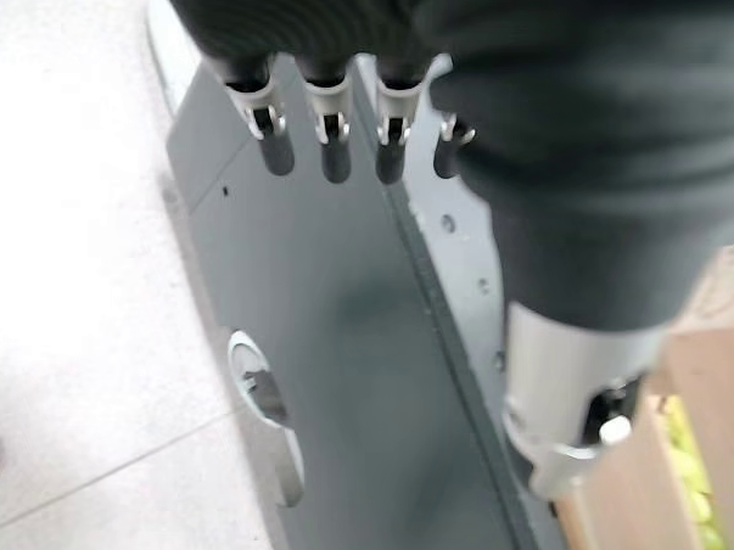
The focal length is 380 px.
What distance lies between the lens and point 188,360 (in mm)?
545

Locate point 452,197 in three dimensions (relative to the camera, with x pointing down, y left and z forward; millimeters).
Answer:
(-54, -61, 273)

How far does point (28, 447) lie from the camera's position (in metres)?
0.425

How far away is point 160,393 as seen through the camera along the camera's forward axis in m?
0.513

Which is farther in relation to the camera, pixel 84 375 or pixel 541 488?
pixel 84 375

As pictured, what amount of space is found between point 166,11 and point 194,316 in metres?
0.516

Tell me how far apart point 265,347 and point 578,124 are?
0.416m

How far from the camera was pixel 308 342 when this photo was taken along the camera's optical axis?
35.6 centimetres

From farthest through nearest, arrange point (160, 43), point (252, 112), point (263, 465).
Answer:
point (160, 43) > point (263, 465) > point (252, 112)

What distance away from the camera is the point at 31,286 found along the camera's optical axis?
47.7 cm

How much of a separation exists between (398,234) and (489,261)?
0.075m

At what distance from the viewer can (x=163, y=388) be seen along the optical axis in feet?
1.697

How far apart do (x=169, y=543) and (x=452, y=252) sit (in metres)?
0.507

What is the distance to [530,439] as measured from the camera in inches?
3.37

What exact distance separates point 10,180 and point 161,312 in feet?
0.773

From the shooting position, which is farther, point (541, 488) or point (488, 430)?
point (488, 430)

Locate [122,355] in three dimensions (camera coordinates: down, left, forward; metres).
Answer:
(0.106, 0.316, 0.504)

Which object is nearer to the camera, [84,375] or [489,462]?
[489,462]

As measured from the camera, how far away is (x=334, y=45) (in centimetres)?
7.7

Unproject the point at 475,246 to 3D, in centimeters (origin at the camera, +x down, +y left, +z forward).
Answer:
(-2.0, -7.7, 27.0)

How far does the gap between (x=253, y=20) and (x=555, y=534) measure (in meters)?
0.278

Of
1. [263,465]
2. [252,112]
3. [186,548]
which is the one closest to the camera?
[252,112]

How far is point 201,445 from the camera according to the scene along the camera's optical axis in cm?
51.9
